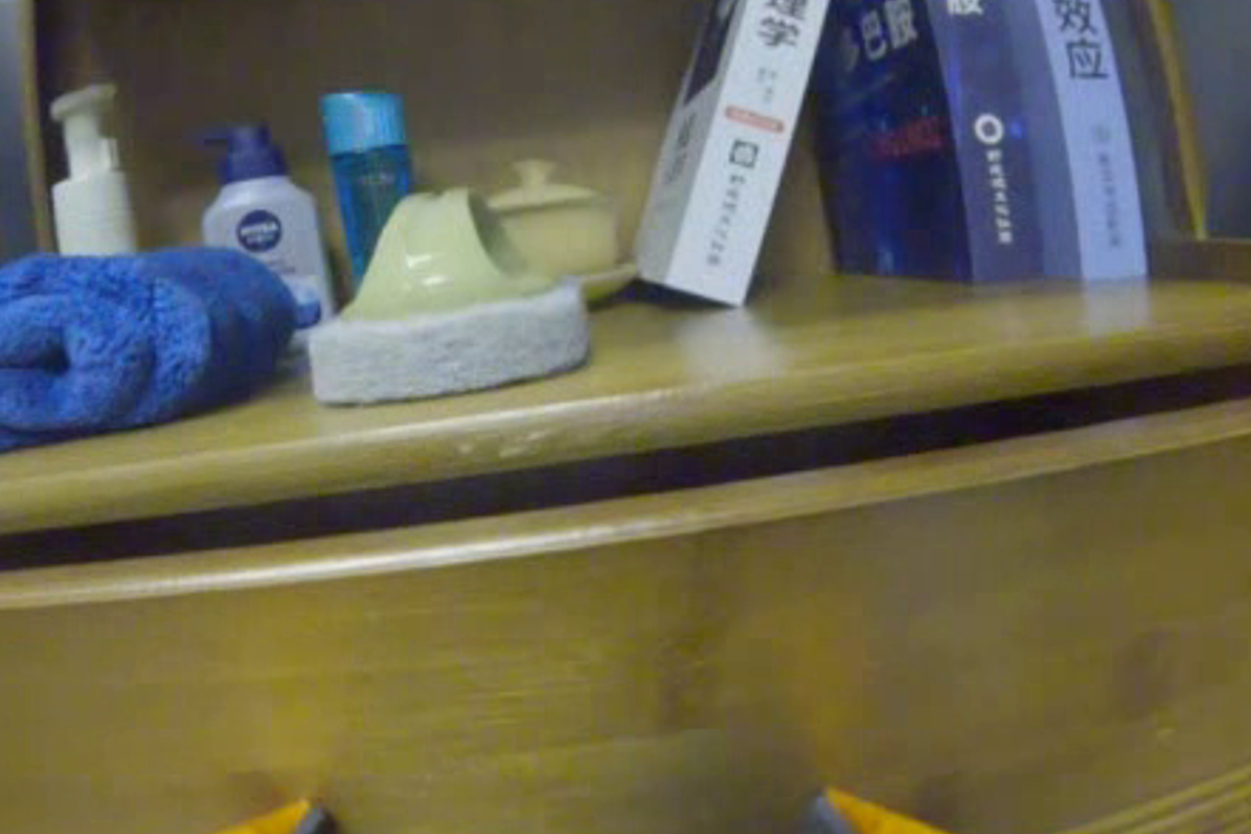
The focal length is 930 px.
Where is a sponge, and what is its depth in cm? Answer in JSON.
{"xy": [512, 338], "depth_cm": 22.0}
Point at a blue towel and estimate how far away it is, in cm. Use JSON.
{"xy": [72, 344], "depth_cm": 23.4}
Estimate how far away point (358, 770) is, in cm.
14.4
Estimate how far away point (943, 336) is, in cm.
21.9
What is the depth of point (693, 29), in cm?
49.6
